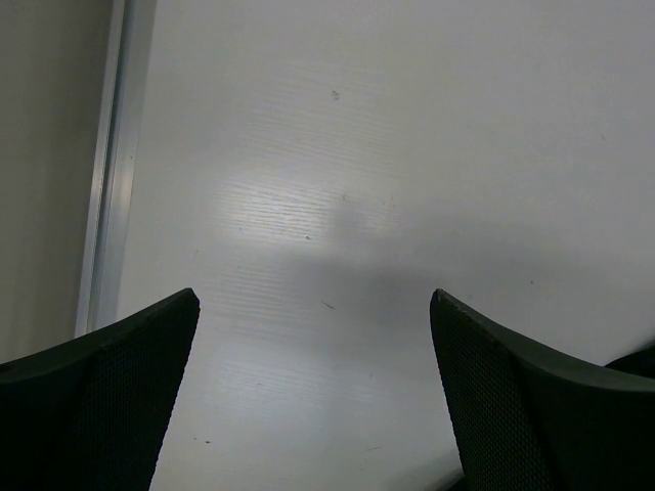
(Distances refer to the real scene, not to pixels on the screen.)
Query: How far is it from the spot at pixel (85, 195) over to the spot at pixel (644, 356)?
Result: Around 485 millimetres
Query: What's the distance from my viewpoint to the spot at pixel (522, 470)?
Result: Around 78 millimetres
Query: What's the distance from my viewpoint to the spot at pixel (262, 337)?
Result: Around 335 millimetres
